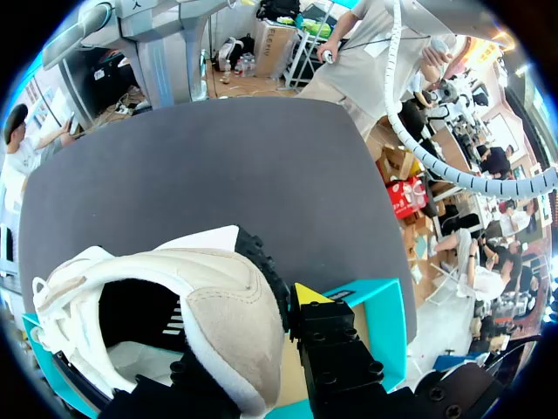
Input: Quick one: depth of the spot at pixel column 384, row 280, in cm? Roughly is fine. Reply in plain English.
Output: Relative to the camera, the spot at pixel column 384, row 280 sits at a depth of 32 centimeters.
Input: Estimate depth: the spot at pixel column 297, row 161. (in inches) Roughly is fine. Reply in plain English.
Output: Relative to the camera, the spot at pixel column 297, row 161 sits at a depth of 20 inches.
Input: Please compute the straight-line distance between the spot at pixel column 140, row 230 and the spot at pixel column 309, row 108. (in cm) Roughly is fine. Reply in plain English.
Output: The real-world distance between the spot at pixel column 140, row 230 and the spot at pixel column 309, row 108 is approximately 66 centimeters.
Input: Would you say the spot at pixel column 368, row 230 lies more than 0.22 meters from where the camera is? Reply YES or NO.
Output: YES
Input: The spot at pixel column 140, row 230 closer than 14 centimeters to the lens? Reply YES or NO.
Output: NO
